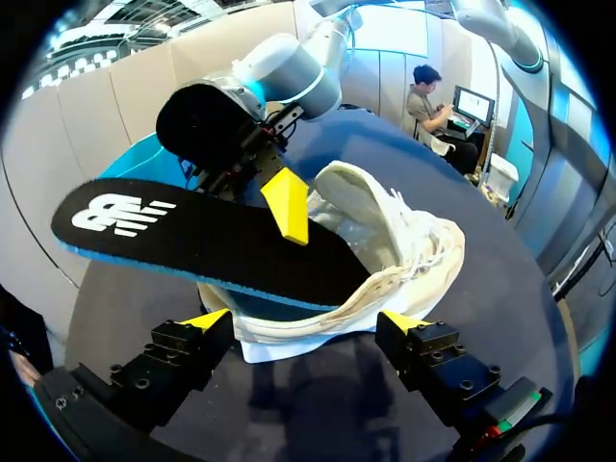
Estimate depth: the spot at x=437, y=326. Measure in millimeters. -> ~69 millimeters.
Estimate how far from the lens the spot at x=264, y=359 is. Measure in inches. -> ~6.7 inches.
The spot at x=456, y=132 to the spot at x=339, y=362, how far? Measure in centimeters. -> ~224.4 centimeters.
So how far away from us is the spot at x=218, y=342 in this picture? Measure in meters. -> ~0.087 meters.
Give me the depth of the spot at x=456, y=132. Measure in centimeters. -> ~141.3 centimeters.
